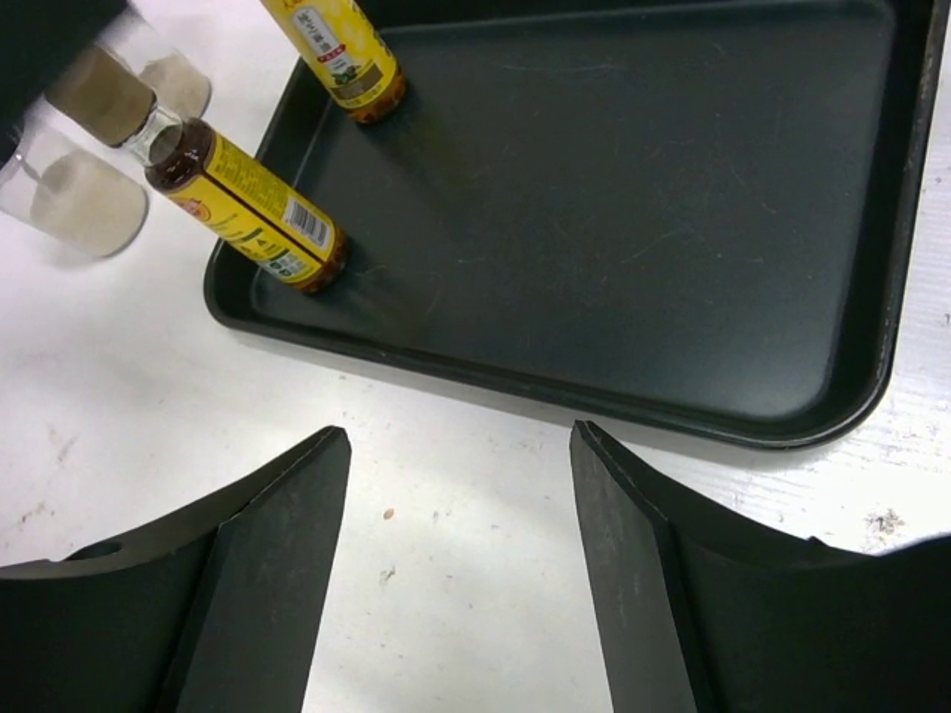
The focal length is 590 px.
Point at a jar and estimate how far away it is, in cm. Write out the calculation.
Position in the image: (61, 189)
Opposite edges: (41, 229), (89, 152)
Size in pixels = √((89 − 41)² + (229 − 152)²) = 91 px
Physical size ≈ 6.1 cm
Distance from the camera = focal length × physical size ÷ size in pixels = 590 × 6.1 ÷ 91 = 39.5 cm
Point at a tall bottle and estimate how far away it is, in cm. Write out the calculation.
Position in the image: (193, 164)
Opposite edges: (177, 203), (225, 139)
Size in pixels = √((225 − 177)² + (203 − 139)²) = 80 px
Physical size ≈ 3.5 cm
Distance from the camera = focal length × physical size ÷ size in pixels = 590 × 3.5 ÷ 80 = 25.8 cm
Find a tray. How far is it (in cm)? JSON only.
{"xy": [632, 211], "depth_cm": 27.7}
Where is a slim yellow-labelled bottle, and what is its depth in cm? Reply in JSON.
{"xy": [332, 33], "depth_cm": 30.5}
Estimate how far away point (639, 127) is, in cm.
29.1
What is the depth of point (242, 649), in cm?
8.5
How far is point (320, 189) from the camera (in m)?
0.365
